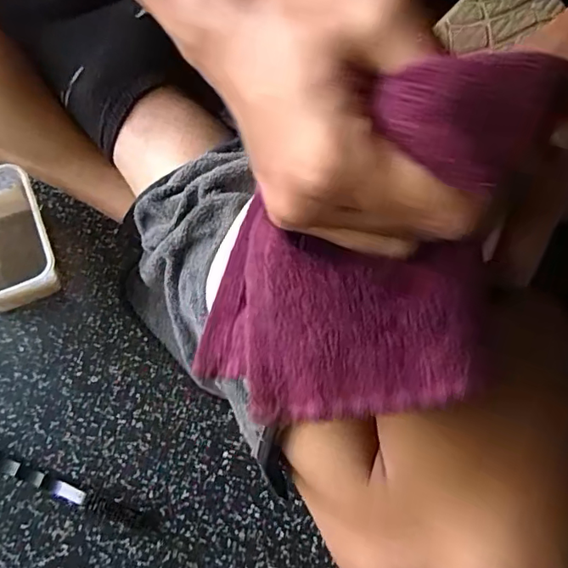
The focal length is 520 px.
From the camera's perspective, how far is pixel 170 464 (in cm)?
39.0

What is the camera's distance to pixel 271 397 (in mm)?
211

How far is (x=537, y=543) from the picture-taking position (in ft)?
0.706

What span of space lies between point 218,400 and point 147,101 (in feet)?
0.753

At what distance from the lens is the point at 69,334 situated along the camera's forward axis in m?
0.417

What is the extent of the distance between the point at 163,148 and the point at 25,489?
0.880 feet

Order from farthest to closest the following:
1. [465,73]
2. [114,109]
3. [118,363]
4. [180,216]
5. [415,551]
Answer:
[118,363] → [114,109] → [180,216] → [415,551] → [465,73]

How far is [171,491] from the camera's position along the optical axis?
1.263 feet

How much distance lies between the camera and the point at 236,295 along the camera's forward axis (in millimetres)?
250

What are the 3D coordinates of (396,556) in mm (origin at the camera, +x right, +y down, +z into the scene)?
(50, 121, 239)

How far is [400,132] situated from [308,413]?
0.110 m

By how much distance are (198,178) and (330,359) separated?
0.151 metres

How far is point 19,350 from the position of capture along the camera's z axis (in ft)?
1.344

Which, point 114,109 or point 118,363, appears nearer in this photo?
point 114,109

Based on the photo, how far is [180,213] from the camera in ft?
1.010

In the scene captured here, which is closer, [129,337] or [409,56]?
[409,56]

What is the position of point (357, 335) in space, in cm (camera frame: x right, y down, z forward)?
(2.8, 2.0, 20.5)

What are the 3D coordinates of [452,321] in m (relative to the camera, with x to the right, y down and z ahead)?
(0.064, 0.014, 0.204)

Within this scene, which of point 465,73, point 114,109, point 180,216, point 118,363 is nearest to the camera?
point 465,73

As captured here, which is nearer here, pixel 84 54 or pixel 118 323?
pixel 84 54

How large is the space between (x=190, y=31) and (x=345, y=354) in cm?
14.7

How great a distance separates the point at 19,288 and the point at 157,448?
0.158m

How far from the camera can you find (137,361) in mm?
413
